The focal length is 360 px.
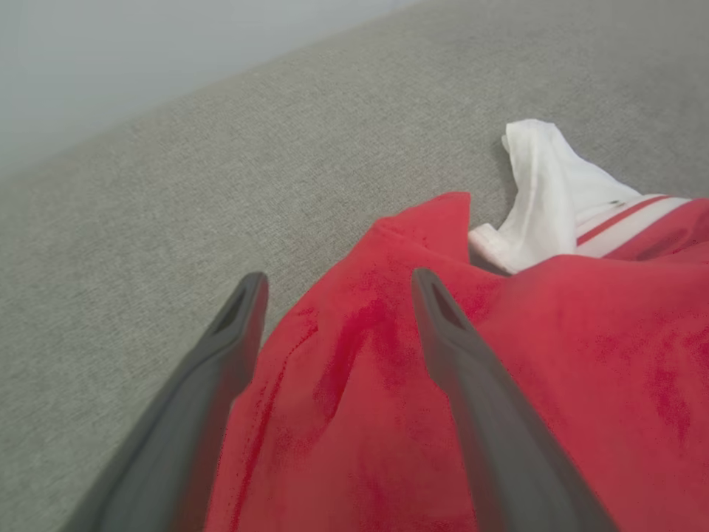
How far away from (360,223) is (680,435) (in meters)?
0.159

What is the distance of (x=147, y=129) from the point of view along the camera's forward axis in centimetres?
25.4

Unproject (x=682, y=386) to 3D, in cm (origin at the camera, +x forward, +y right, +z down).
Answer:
(12.6, 11.9, 4.4)

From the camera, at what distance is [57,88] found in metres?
0.335

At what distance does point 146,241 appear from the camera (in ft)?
0.643

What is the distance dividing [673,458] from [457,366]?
112 mm

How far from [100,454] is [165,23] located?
39.0 cm

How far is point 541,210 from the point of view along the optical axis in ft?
0.571

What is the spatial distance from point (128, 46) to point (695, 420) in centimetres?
49.4

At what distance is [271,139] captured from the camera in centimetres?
23.7

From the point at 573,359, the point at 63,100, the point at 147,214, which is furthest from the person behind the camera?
the point at 63,100

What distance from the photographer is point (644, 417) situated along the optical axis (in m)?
0.124

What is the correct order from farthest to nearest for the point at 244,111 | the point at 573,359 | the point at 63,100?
the point at 63,100, the point at 244,111, the point at 573,359

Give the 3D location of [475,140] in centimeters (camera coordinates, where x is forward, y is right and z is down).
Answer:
(23.2, 7.9, -8.1)

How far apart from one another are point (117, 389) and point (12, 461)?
0.158 feet

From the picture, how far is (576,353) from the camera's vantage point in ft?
0.403

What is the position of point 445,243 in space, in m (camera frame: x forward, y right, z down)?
(0.165, 0.041, -0.010)

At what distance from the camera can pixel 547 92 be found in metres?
0.259

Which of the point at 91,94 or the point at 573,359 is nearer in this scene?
the point at 573,359

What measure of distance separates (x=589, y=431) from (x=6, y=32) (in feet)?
1.567

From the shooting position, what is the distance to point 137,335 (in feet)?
0.557

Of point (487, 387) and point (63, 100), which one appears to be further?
point (63, 100)

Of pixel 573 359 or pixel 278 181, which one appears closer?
pixel 573 359
